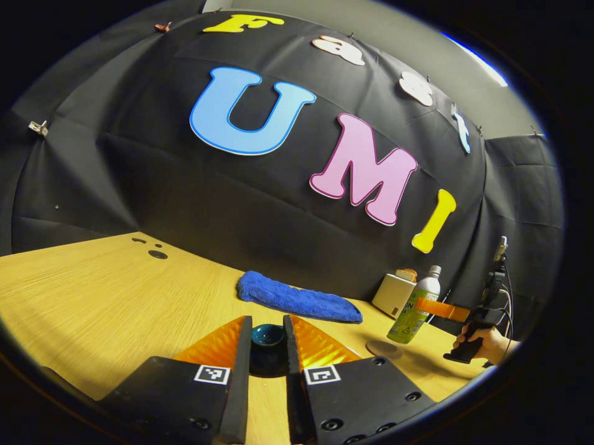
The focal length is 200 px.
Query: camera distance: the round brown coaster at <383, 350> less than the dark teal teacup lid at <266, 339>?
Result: No
